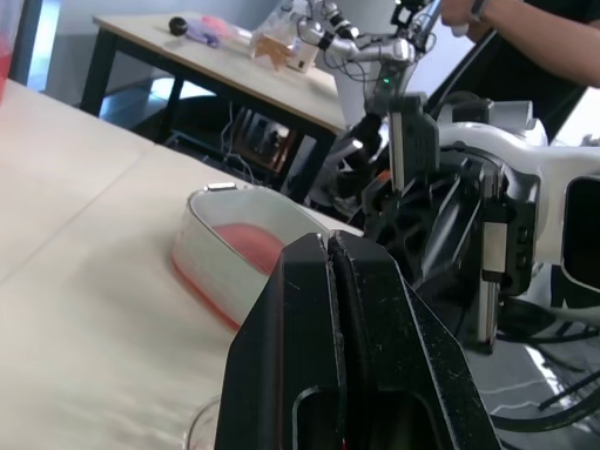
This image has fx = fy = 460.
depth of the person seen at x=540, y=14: 83.9 cm
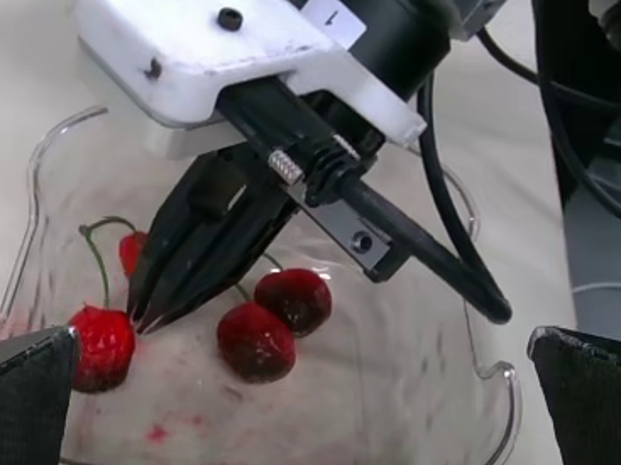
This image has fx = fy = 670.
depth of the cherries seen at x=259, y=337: 25.1 cm
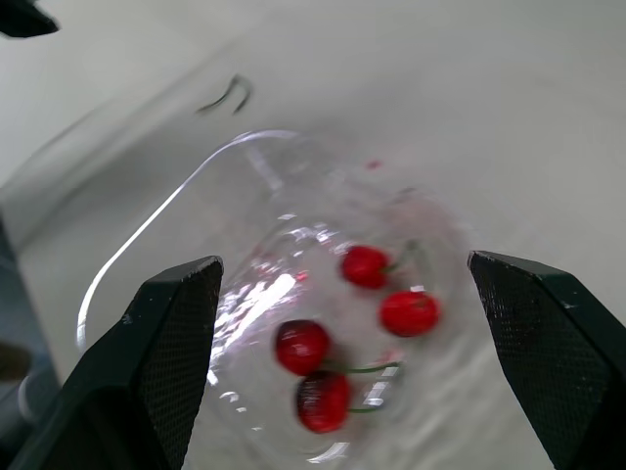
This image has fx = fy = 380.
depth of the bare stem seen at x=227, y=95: 35.2 cm
